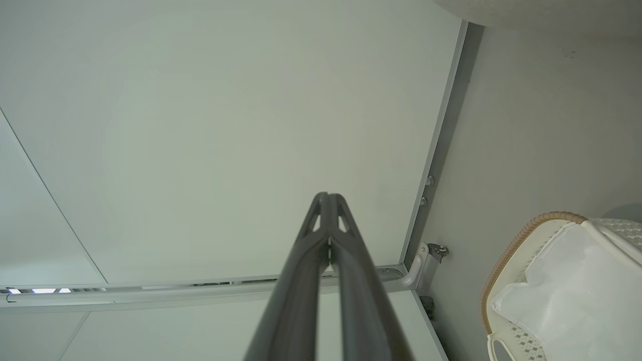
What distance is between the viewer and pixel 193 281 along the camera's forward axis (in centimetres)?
95.9

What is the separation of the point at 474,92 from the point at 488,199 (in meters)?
0.294

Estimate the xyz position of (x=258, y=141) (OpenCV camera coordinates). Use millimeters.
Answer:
(-175, -107, 694)

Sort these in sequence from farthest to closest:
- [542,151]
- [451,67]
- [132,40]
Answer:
[451,67] → [132,40] → [542,151]

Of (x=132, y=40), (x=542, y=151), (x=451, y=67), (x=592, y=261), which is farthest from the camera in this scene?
(x=451, y=67)

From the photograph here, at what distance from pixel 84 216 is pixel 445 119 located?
3.938 ft

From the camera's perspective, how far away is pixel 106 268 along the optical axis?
2.882 feet

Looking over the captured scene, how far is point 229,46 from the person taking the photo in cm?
57.5

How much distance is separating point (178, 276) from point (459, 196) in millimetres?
1034

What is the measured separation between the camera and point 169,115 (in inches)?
24.88

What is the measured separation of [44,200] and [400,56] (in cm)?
108.3

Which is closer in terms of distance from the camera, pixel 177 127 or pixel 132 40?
pixel 132 40

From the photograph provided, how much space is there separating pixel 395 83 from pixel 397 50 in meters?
0.080

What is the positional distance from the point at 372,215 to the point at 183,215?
63.1cm

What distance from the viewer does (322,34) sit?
57.8 centimetres

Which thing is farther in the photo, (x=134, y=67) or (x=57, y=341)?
(x=57, y=341)

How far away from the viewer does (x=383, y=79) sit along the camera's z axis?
640mm

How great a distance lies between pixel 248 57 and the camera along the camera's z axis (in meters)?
0.590

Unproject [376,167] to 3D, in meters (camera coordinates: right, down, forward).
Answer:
(0.177, -0.037, 0.771)

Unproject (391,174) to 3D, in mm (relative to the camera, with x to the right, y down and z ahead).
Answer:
(228, -14, 790)

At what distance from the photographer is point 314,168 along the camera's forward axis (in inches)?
29.76

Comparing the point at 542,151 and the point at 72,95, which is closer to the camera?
the point at 542,151

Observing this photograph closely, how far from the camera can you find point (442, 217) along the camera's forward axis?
0.828 metres
